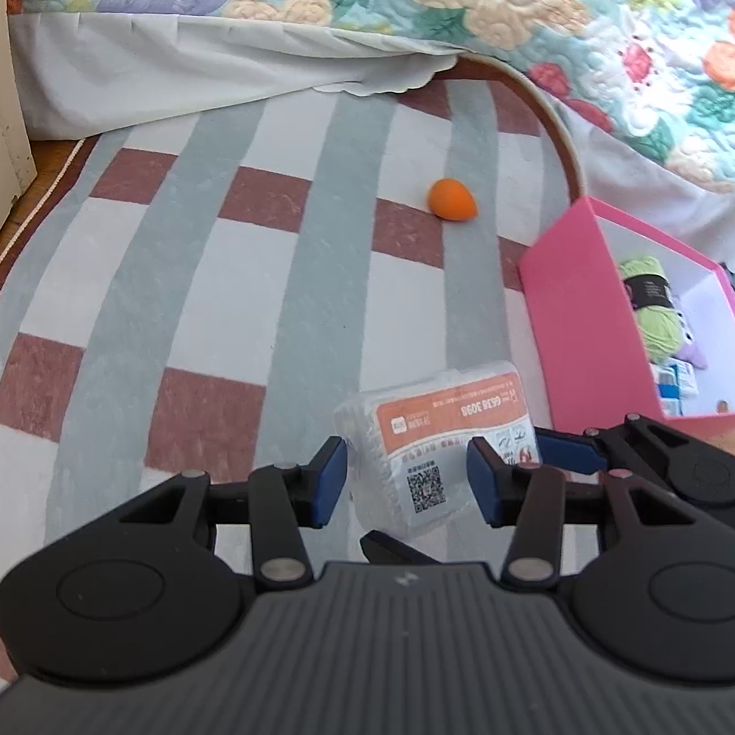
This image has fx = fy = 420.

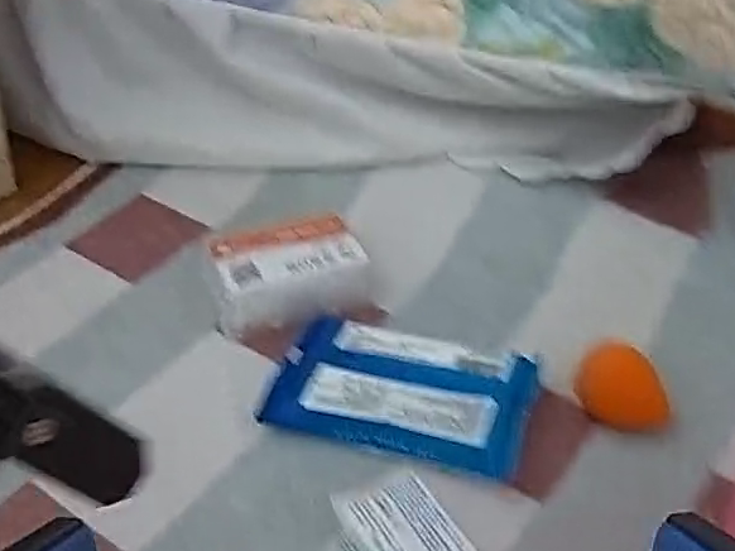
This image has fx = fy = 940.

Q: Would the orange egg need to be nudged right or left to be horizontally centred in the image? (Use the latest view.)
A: Left.
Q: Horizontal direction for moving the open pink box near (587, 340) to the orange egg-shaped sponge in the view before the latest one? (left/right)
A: Left.
